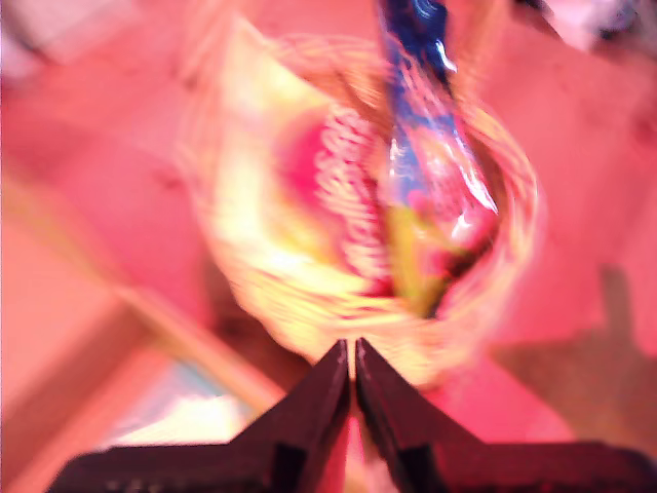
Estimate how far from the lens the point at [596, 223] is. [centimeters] The point at [596, 223] sits about 39.1 cm away.
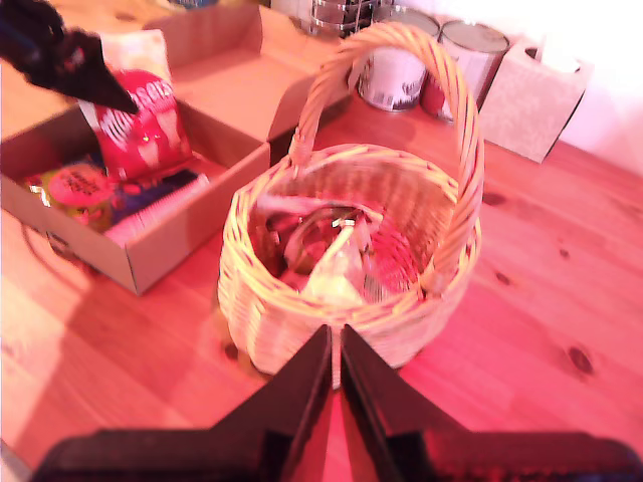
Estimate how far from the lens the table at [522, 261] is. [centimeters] The table at [522, 261] sits about 52.4 cm away.
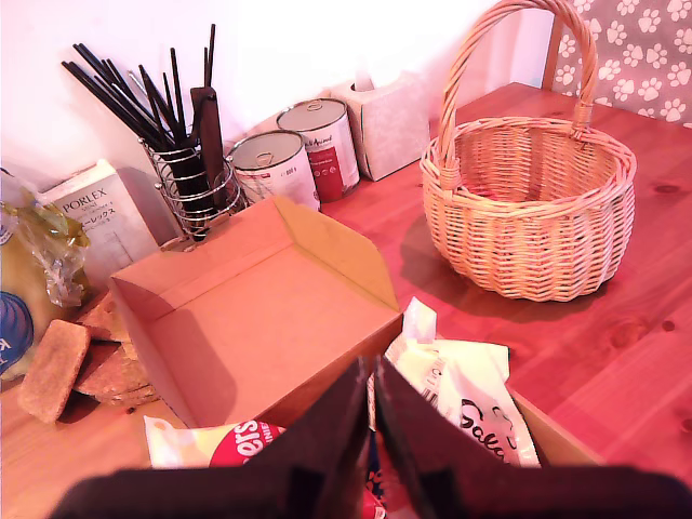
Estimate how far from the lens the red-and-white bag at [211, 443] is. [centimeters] The red-and-white bag at [211, 443] sits about 33.5 cm away.
